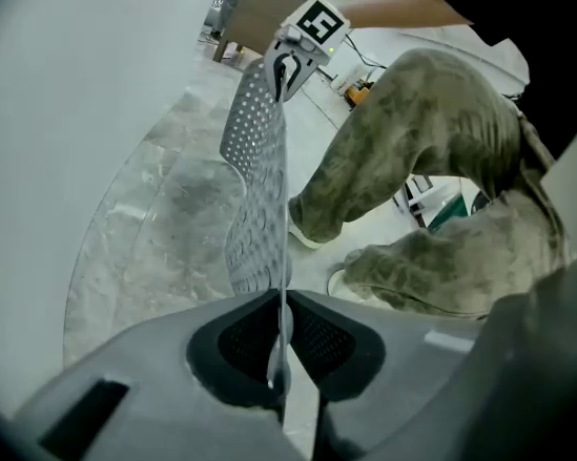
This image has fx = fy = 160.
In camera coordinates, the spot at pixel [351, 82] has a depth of 2.36 m.
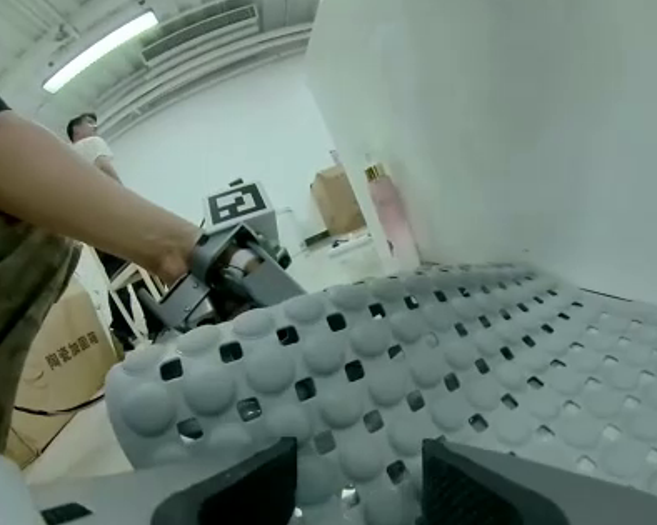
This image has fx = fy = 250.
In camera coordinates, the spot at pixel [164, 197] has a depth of 2.97 m.
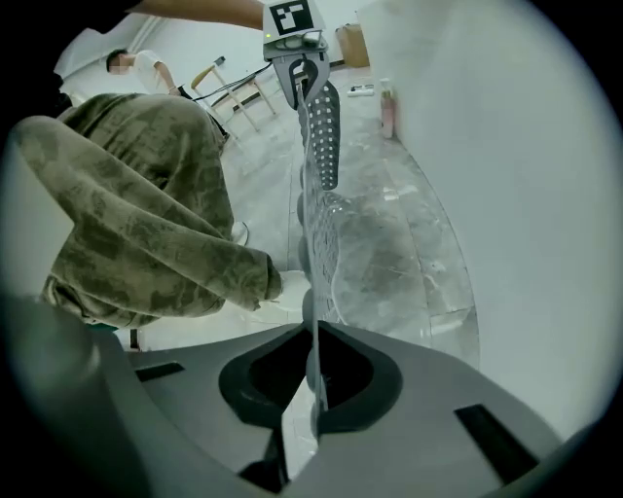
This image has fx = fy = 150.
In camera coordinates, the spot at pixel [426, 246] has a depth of 0.35 m.
